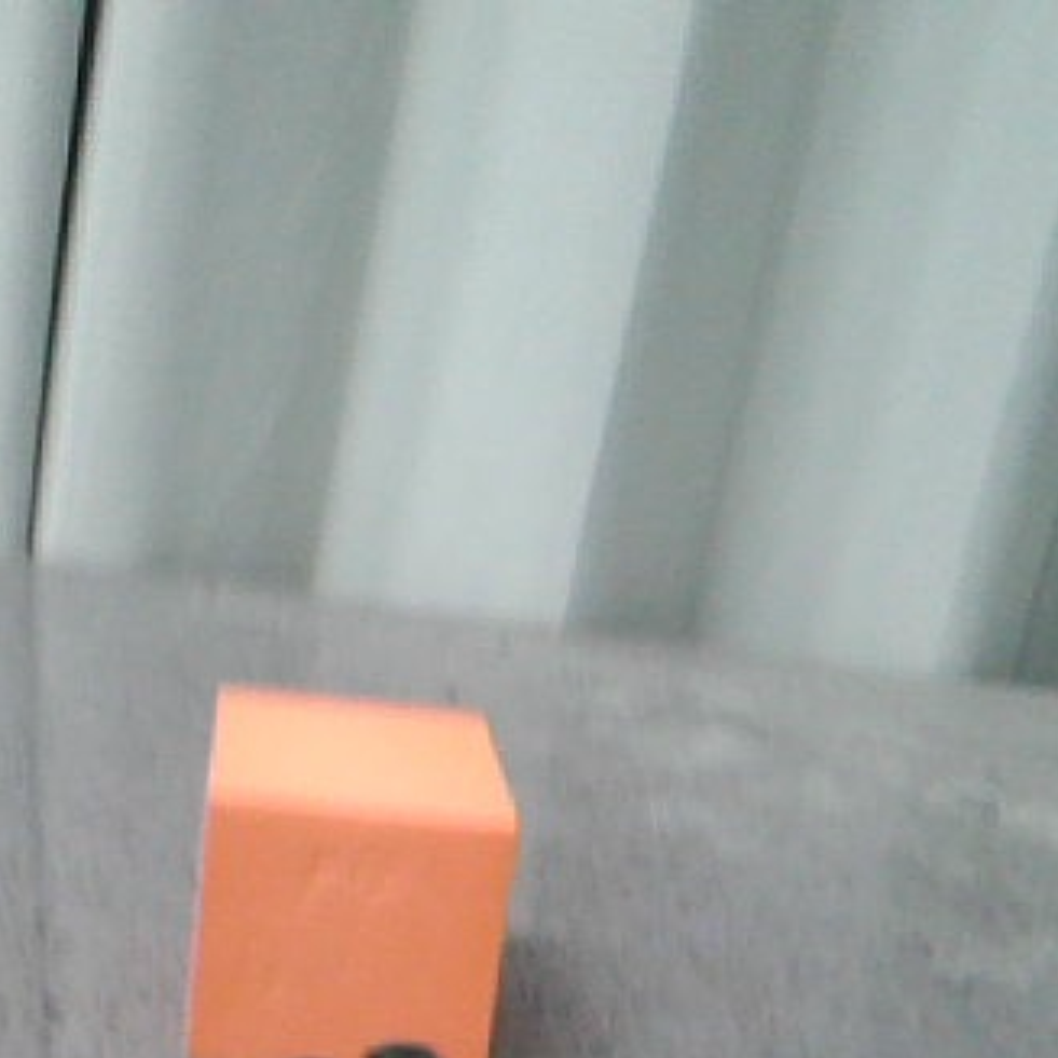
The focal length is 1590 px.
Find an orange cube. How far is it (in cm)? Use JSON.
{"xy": [363, 816], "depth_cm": 30.6}
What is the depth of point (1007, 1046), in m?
0.374
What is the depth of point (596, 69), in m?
0.608
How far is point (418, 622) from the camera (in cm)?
66.5
